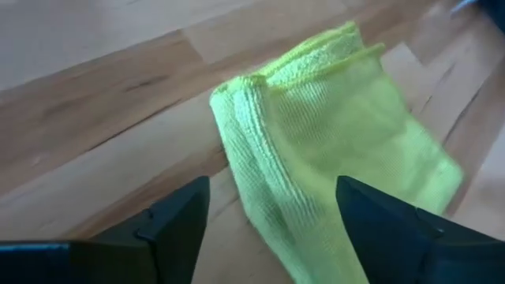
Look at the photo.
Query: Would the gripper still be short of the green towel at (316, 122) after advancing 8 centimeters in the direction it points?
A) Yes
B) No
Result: B
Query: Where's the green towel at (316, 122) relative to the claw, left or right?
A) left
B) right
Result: B
